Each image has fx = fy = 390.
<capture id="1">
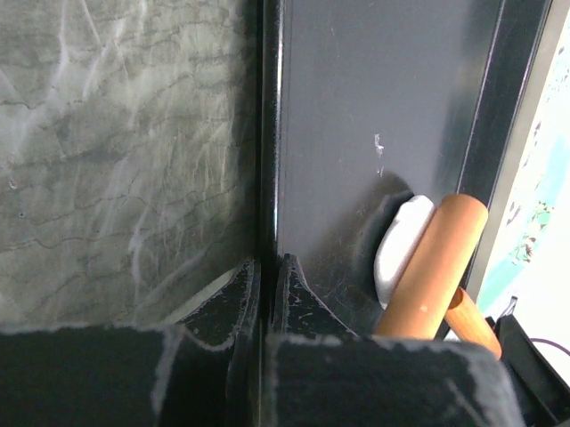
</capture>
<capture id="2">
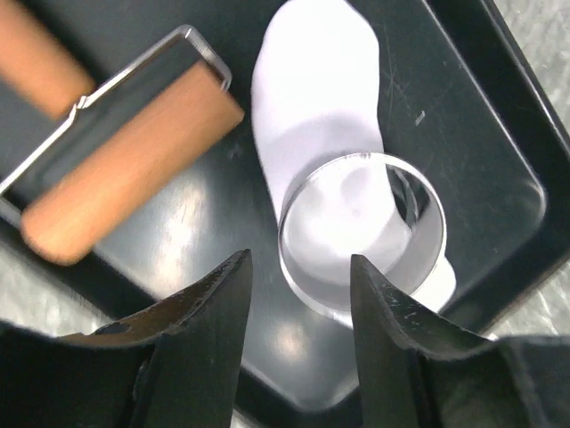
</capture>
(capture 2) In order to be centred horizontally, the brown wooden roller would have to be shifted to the right.
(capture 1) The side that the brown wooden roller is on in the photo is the right.
